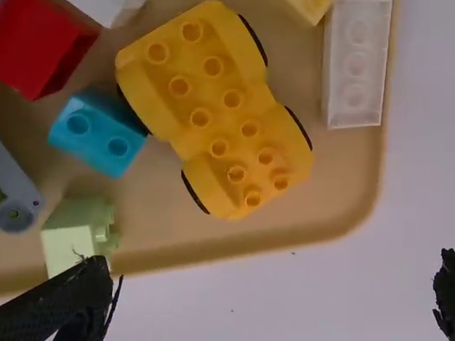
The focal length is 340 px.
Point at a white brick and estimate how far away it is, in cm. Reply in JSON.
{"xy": [357, 62], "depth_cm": 17.3}
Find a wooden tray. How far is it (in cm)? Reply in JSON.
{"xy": [338, 191], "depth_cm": 20.5}
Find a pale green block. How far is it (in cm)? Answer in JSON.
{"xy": [78, 232], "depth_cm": 14.1}
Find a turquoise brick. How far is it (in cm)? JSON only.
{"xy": [98, 131], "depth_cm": 13.3}
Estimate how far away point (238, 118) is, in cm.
15.4
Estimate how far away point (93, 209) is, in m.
0.156
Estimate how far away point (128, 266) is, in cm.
18.3
